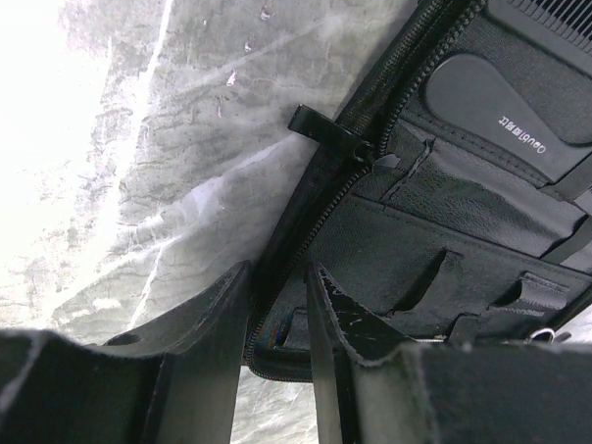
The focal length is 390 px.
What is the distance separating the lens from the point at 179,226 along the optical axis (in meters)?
0.132

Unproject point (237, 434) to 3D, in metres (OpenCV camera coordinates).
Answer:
(-0.034, 0.124, 0.221)

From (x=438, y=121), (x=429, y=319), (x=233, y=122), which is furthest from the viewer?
(x=429, y=319)

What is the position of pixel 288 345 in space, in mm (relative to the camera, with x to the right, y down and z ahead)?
(-4, 58, 181)

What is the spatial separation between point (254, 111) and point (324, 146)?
0.027 meters

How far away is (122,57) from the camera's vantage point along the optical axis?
98mm

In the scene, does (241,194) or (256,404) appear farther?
(256,404)

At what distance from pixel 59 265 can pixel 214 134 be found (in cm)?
6.8

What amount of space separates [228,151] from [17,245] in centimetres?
7.2

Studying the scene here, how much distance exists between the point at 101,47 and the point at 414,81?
3.58 inches

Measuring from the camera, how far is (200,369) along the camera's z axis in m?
0.071

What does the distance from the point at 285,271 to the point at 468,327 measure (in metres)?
0.130

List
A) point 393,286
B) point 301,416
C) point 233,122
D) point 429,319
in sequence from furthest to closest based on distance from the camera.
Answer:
point 301,416, point 429,319, point 393,286, point 233,122

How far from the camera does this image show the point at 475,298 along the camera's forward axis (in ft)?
0.678

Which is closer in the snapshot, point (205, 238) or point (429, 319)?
point (205, 238)

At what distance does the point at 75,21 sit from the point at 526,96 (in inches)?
5.81

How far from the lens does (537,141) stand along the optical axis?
0.507ft

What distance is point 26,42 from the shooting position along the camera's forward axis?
0.297 ft

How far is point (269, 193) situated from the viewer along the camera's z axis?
136 millimetres

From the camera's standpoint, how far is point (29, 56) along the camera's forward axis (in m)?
0.092

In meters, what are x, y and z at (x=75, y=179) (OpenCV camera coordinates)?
(-0.065, -0.013, 0.112)

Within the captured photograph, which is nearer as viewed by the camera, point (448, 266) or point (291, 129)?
point (291, 129)

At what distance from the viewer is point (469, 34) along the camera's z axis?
4.79 inches
